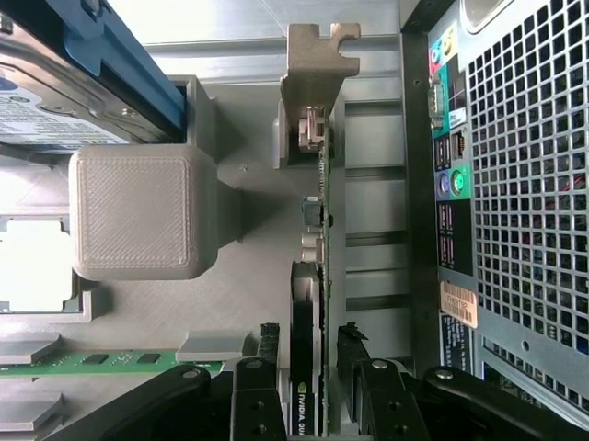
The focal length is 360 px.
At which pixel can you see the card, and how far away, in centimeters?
(306, 286), 14.3 centimeters

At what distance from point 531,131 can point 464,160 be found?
0.152 ft

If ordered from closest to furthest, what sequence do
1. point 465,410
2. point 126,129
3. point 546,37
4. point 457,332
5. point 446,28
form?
1. point 465,410
2. point 546,37
3. point 126,129
4. point 446,28
5. point 457,332

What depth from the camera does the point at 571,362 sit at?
113mm

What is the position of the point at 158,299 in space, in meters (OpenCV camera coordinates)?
(-0.080, 0.044, 0.213)

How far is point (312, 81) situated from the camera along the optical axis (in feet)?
0.331

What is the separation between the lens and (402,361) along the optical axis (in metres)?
0.222

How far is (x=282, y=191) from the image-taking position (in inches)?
8.45

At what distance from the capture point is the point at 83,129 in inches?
5.84

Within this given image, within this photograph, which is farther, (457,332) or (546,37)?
(457,332)

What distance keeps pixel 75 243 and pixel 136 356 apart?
0.152 m

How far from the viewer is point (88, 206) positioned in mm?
74

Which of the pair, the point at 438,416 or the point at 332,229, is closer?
the point at 438,416

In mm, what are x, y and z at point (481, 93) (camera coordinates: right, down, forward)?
(82, -58, 157)

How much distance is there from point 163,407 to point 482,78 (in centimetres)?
16.9

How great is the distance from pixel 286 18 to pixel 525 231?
6.97 inches

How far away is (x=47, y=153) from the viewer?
0.648ft

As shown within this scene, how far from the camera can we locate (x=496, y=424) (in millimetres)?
80
